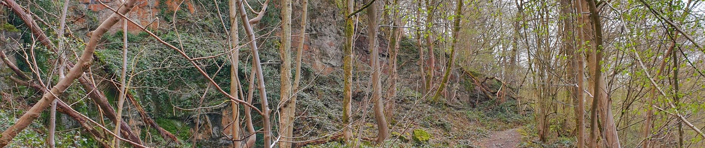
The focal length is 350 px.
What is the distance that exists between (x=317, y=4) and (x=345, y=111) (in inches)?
268

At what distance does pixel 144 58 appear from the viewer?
7559 millimetres

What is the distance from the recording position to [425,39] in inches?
645

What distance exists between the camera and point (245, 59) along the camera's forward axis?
29.0ft

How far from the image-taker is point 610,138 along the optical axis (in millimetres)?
4285

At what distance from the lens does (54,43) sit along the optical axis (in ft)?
18.1

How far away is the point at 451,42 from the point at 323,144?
8.04 metres

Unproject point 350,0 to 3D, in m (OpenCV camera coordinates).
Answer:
(-0.04, -1.57, 7.48)

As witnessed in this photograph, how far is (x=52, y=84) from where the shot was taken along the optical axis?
5.68 meters

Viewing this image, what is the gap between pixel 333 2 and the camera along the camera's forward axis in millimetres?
14234

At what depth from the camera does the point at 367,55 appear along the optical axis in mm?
16047

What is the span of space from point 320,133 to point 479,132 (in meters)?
6.92

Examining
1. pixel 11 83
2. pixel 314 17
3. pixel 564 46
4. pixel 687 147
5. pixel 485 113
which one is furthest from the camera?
pixel 485 113

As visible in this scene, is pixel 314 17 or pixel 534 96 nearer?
pixel 534 96

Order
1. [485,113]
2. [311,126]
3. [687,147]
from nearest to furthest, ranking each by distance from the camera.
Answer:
1. [687,147]
2. [311,126]
3. [485,113]

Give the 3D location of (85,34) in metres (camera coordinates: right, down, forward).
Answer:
(-5.85, -0.86, 7.70)

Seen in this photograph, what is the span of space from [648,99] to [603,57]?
1.82 meters

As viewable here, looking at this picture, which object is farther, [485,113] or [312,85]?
[485,113]

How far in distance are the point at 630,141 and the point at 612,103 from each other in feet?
3.92

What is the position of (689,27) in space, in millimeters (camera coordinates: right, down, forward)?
(3396, -469, 3545)

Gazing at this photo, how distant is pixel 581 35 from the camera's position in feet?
12.6

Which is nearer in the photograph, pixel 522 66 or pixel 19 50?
pixel 19 50

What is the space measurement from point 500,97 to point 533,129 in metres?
5.77
